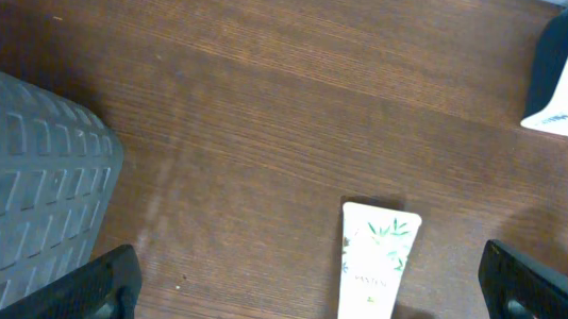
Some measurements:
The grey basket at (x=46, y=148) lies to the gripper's left.
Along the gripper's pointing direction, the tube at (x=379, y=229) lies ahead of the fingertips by 19 cm.
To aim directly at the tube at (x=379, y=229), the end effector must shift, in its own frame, down.
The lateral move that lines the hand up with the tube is 6 cm right.
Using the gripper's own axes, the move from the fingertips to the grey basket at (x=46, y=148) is 17 cm left, 3 cm down and 12 cm forward.
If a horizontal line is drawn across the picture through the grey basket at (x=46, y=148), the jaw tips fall below it.
